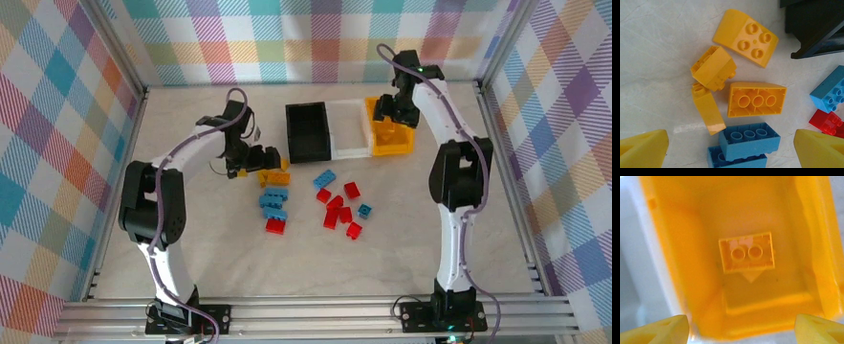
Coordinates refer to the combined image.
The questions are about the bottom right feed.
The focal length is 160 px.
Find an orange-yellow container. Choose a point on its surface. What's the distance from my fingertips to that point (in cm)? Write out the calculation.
Where the fingertips would meet: pixel (740, 322), depth: about 9.3 cm
Orange-yellow container: pixel (818, 225), depth: about 11.0 cm
Forward = object depth - fingertip depth = 11.0 - 9.3 = 1.7 cm
Right of the fingertips: about 5.4 cm
Down from the fingertips: about -6.1 cm
Straight-line distance = sqrt(forward^2 + right^2 + down^2) = sqrt(1.7^2 + 5.4^2 + (-6.1)^2) = 8.3 cm
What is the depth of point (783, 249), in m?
0.18
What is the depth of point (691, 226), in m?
0.15
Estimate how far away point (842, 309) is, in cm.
10.7
